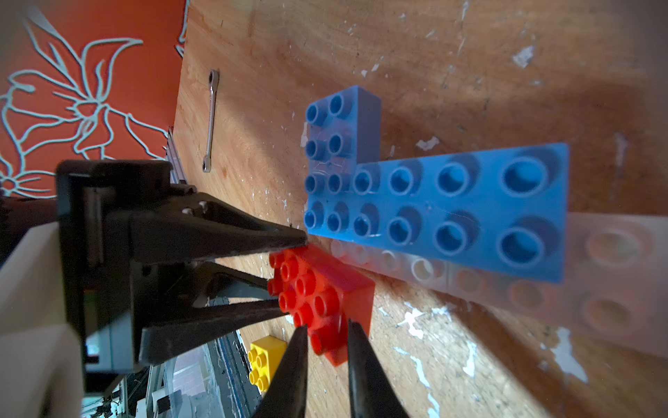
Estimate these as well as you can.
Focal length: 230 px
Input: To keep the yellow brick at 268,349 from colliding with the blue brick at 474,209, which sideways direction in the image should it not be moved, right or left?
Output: right
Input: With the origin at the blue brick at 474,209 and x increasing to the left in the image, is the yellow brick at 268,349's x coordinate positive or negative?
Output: positive
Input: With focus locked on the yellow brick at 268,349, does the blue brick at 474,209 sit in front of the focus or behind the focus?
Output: in front of the focus
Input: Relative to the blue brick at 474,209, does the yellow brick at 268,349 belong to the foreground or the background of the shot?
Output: the background
